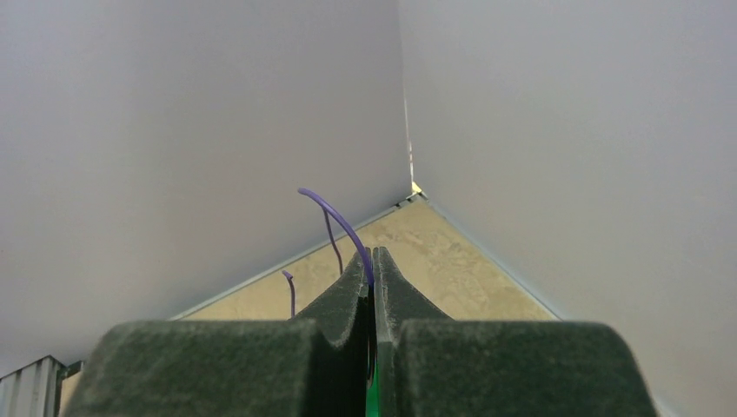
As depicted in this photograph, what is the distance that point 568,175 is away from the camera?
1.464 ft

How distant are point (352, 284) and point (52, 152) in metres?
0.564

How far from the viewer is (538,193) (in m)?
0.505

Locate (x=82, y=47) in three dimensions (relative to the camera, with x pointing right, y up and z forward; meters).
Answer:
(-0.343, 0.196, 0.436)

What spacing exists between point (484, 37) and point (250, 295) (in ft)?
1.831

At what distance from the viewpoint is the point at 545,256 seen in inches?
21.58

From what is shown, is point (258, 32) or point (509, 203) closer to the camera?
point (258, 32)

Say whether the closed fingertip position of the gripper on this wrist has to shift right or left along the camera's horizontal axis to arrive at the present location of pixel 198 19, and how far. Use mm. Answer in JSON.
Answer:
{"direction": "left", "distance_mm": 225}

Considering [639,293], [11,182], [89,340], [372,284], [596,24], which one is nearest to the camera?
[372,284]

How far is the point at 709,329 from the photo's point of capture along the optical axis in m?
0.371

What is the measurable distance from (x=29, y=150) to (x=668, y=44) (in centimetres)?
69.0

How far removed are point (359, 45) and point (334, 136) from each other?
159mm

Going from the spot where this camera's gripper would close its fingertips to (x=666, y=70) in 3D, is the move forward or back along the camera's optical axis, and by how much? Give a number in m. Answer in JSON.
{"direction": "forward", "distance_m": 0.161}

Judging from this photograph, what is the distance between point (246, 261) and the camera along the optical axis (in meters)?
0.732

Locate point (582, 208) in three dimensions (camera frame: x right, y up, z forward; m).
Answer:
(0.248, 0.007, 0.449)

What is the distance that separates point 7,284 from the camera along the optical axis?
0.538 meters

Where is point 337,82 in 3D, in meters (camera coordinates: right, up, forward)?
(-0.063, 0.218, 0.624)

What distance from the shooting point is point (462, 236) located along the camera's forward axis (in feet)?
2.343

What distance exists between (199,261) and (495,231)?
52.5 cm

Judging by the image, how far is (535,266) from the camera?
57.7 cm

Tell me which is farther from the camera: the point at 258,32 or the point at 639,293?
the point at 258,32

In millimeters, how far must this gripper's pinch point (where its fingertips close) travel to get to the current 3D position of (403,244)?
577

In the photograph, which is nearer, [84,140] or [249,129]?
[84,140]

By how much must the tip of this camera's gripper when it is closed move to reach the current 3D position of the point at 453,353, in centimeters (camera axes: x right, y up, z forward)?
(0.8, 0.3, -11.8)

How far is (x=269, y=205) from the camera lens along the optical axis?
69.0cm

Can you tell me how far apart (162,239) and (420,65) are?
1.687 ft

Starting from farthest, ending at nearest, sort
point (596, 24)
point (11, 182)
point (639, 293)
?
point (11, 182), point (639, 293), point (596, 24)
